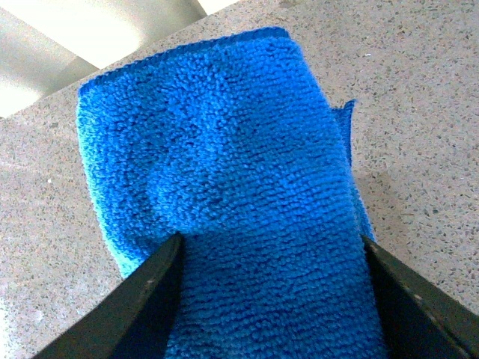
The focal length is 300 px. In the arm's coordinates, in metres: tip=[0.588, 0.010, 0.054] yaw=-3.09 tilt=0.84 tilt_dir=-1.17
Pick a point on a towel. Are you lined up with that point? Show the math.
Towel: pixel (224, 187)
Going straight down, the gripper lands at: (265, 246)
Offset right in the image ≈ -0.007 m
Offset up in the image ≈ 0.016 m
Image right, in the arm's axes = (cos(yaw), sin(yaw)) = (cos(-3.09), sin(-3.09)) = (-0.999, -0.052)
Image up, in the arm's axes = (-sin(yaw), cos(yaw)) = (0.052, -0.999)
Move = offset right × image right + offset up × image up = -0.007 × (-0.999, -0.052) + 0.016 × (0.052, -0.999) = (0.008, -0.016) m
Target = tip + move = (0.588, 0.010) + (0.008, -0.016) = (0.596, -0.006) m
Distance to move = √(0.008² + (-0.016)²) = 0.018 m
Lined up (within 0.02 m)? 0.018 < 0.02, so yes
